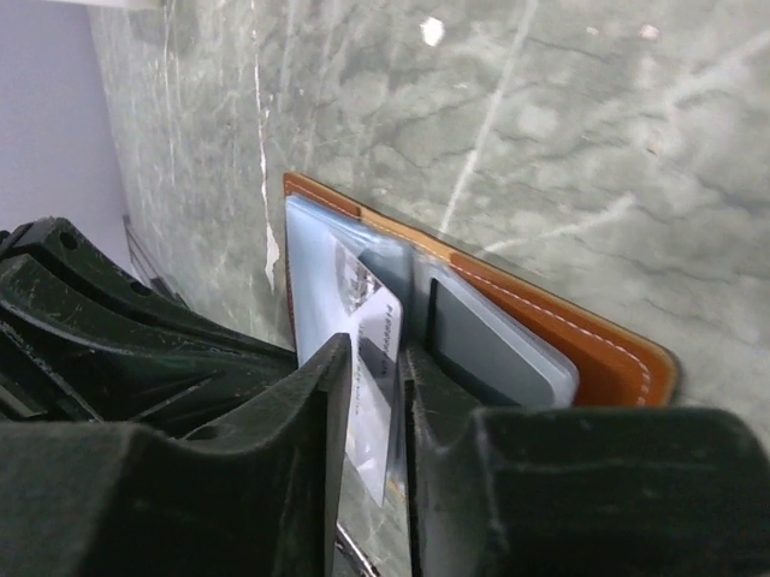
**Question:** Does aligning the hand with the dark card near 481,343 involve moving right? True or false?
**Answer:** True.

